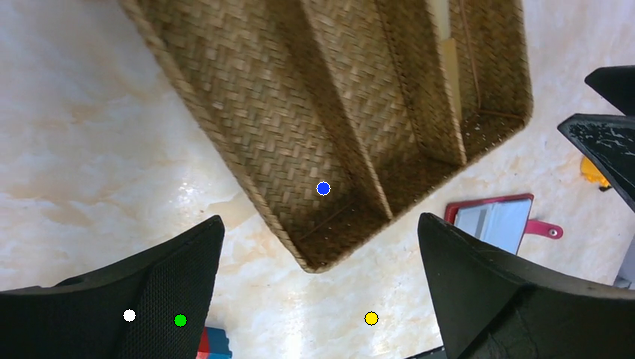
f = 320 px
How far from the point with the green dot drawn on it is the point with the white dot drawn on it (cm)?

3.1

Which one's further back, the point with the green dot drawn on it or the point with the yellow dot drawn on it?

point with the yellow dot drawn on it

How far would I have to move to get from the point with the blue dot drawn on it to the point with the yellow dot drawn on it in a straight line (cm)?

19.1

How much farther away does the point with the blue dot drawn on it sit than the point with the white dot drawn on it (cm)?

22.6

